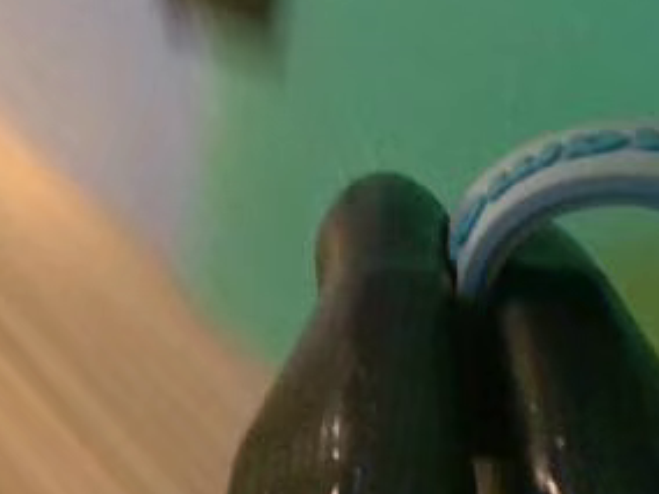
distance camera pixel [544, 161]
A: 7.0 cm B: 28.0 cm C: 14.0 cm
A
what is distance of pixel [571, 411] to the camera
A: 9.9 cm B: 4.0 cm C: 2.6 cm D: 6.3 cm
D
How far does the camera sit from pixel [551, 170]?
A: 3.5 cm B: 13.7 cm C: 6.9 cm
C
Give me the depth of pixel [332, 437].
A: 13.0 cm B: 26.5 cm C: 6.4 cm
C
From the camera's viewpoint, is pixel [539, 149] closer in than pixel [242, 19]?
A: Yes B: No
A
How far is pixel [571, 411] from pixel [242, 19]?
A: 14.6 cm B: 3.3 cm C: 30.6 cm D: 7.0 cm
A
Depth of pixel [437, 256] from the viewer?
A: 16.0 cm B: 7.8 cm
B
